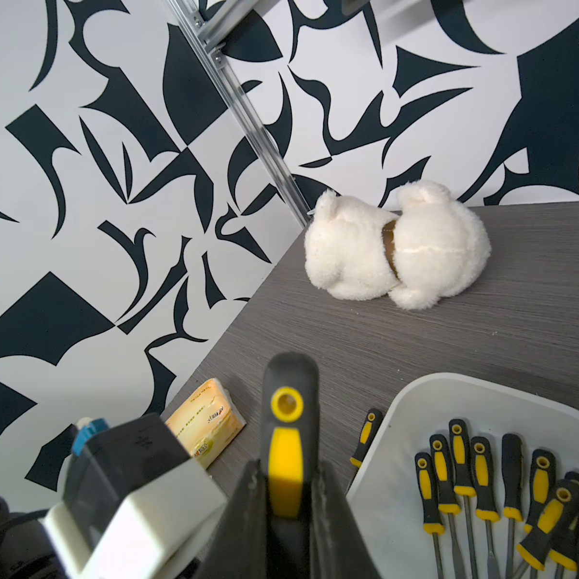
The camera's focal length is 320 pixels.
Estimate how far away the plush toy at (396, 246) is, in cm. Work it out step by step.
Real size ≈ 22.6 cm
Opposite edges: (305, 256), (487, 237)
Apparent size = √((487 - 305)² + (256 - 237)²) = 183 px
Distance from the camera = focal length × real size / apparent size = 320 × 22.6 / 183 = 39.5 cm
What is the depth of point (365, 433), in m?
0.357
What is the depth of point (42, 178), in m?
0.516
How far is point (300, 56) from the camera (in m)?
0.549
